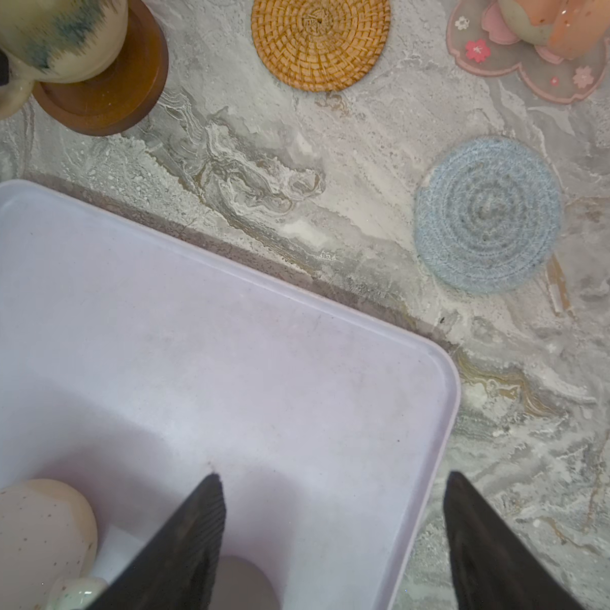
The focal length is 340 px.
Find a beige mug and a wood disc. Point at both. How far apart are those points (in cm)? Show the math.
Beige mug: pixel (68, 31), depth: about 19.6 cm
Wood disc: pixel (115, 95), depth: about 26.4 cm
Gap in the image plane: about 1.6 cm
Depth gap = 26.4 - 19.6 = 6.8 cm
Straight-line distance = sqrt(gap in the image plane^2 + depth gap^2) = sqrt(1.6^2 + 6.8^2) = 7.0 cm
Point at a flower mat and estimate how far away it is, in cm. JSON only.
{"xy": [574, 79], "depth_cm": 25.8}
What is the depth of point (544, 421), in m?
0.246
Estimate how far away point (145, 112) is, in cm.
27.0
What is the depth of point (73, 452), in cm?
25.7
